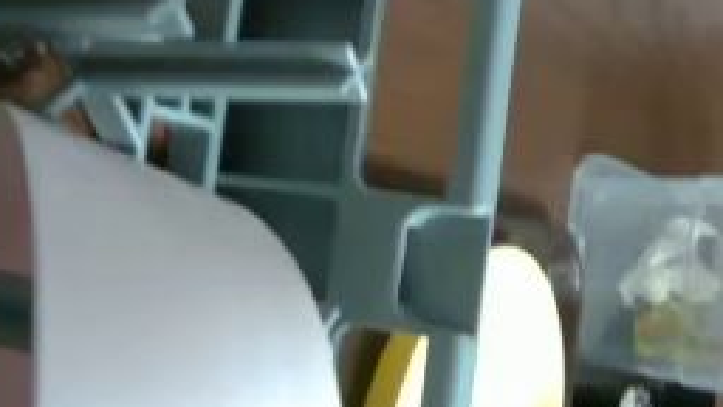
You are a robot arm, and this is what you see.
[request] The point at <521, 351> — depth?
[reply] 48.5 centimetres
[request] Where along the depth axis is the point at <639, 317>, counting from the camera?
[reply] 55.5 centimetres
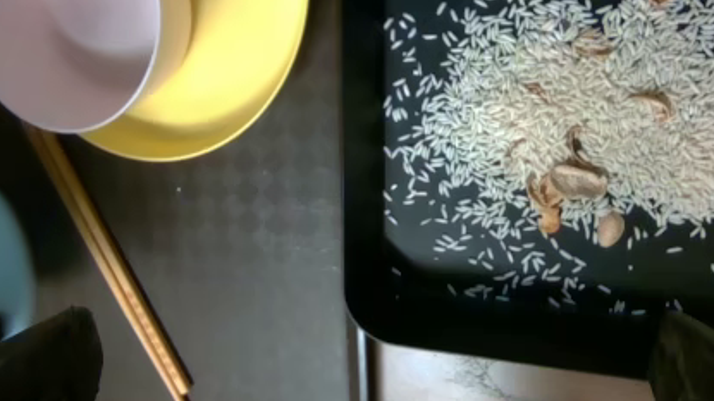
[request] The point at <616, 233> — depth?
[reply] 26.3 centimetres
[request] Where along the depth axis is the point at <229, 6>, counting from the camera?
[reply] 28.4 centimetres
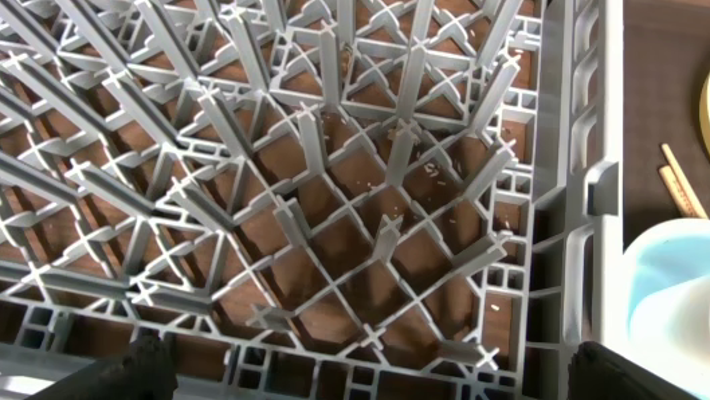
[request] The point at <109, 325> — depth?
[reply] 28.2 centimetres
[request] Where along the depth axis is the point at <397, 14>, counting from the camera?
[reply] 34.3 centimetres
